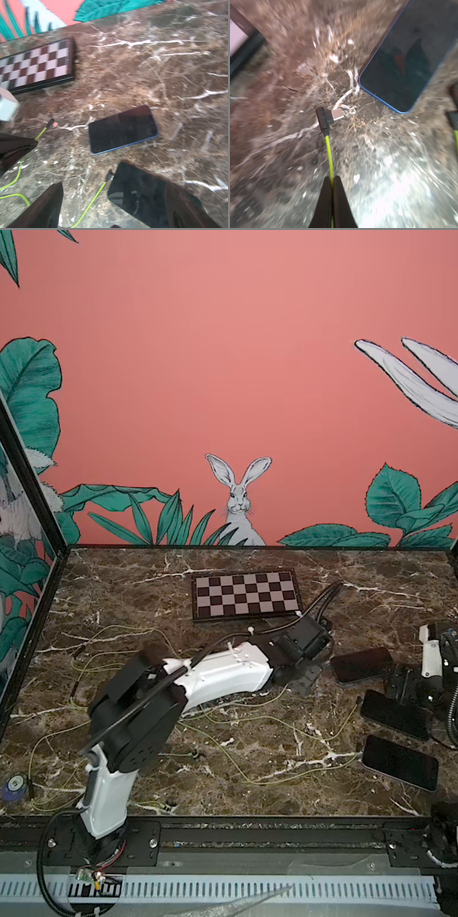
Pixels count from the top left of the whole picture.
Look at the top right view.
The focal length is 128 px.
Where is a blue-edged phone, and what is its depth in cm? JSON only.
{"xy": [410, 59], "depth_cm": 15.6}
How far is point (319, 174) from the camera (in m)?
0.156
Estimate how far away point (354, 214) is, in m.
0.146
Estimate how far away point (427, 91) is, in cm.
15.6
